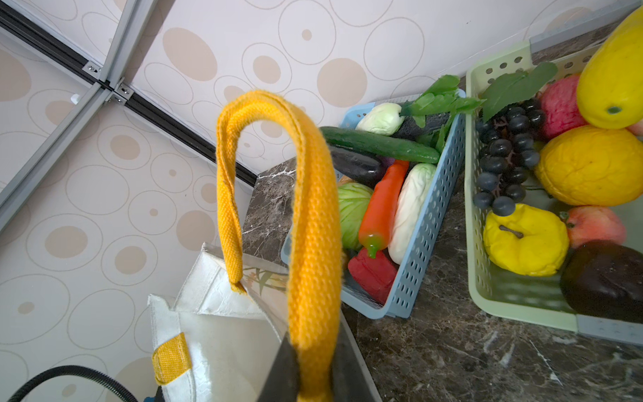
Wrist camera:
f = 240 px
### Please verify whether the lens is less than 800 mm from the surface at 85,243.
yes

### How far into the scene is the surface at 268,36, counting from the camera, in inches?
About 17.1 in from the camera.

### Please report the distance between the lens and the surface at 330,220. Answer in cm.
Maybe 8.3 cm.

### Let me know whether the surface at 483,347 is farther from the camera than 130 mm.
yes

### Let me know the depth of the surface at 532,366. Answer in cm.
It's roughly 23.2 cm from the lens.

